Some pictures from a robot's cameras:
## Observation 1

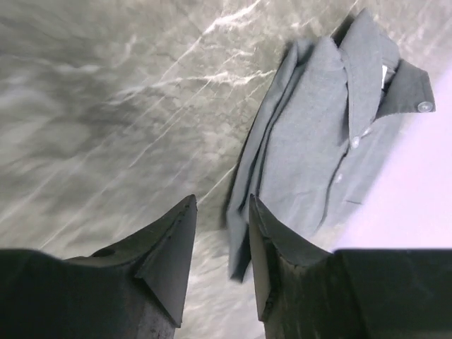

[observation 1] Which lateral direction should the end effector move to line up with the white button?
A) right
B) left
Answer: A) right
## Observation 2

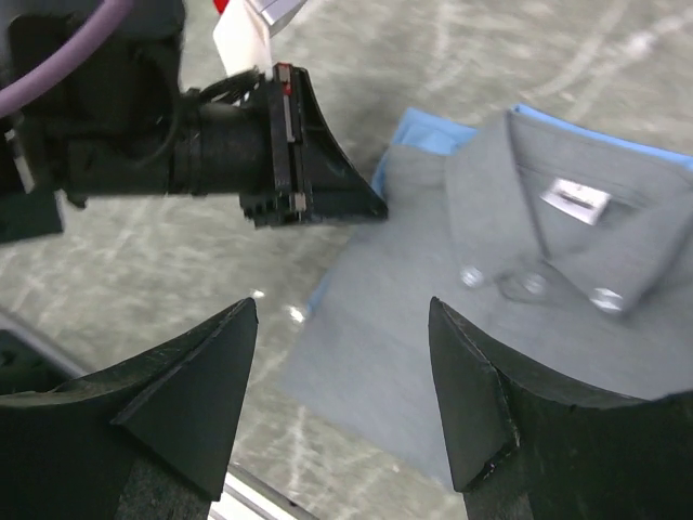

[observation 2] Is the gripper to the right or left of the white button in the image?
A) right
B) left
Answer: B) left
